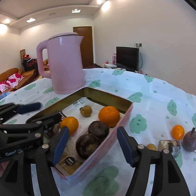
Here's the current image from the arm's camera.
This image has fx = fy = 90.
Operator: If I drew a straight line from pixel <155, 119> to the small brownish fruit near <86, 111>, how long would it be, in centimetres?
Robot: Approx. 18.6 centimetres.
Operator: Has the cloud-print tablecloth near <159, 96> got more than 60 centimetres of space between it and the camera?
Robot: No.
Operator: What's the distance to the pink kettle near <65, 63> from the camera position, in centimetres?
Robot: Approx. 29.0 centimetres.
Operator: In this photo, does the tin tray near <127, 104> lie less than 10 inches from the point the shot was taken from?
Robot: Yes.
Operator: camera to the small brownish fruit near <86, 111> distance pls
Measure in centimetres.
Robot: Approx. 21.7 centimetres.
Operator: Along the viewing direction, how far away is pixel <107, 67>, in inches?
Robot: Approx. 85.3 inches.
